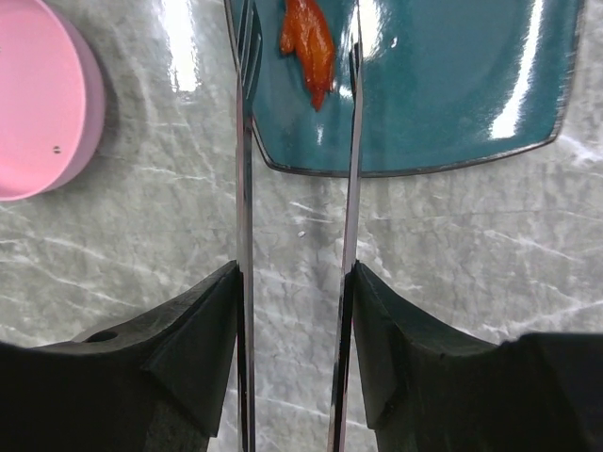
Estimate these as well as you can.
Question: need distance the point at (543, 314) to the point at (402, 279)
I need it in inches. Leave out the unit.
Answer: 4.4

Question: Estimate the distance from the camera to the point at (276, 104). I need it in inches. Leave out the unit.
Answer: 8.1

Question: the point at (162, 73) further than 5 inches from cam
Answer: Yes.

